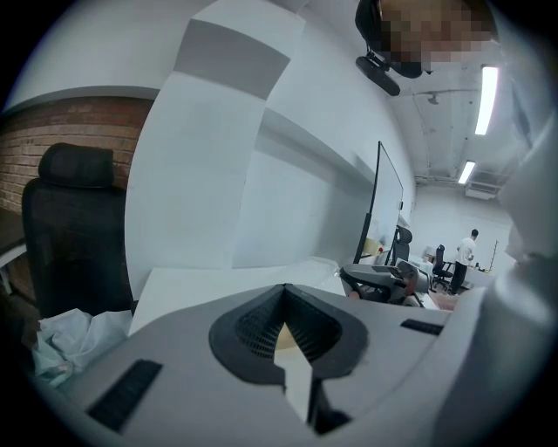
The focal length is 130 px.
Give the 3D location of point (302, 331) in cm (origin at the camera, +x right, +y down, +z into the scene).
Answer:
(1.5, 7.7, 7.6)

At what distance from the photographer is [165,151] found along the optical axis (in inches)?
12.08

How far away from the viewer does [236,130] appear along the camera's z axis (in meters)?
0.409

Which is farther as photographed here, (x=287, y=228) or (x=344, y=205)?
(x=344, y=205)

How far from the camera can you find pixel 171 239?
36.8cm

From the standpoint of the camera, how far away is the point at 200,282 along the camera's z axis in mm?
360

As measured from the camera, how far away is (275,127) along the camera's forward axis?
24.59 inches

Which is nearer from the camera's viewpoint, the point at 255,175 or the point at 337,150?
the point at 255,175

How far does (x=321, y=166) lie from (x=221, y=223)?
0.785 metres

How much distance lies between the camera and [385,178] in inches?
34.77

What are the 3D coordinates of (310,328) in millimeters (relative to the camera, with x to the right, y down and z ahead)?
(19, 68, 69)

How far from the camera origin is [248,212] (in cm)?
68.3

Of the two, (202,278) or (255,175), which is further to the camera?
(255,175)

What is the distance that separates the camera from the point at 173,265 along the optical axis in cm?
38.3

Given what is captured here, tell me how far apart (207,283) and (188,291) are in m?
0.067

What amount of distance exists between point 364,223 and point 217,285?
35.61 inches

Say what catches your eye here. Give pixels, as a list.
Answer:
- person [469,253]

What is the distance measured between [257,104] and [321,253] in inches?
42.79
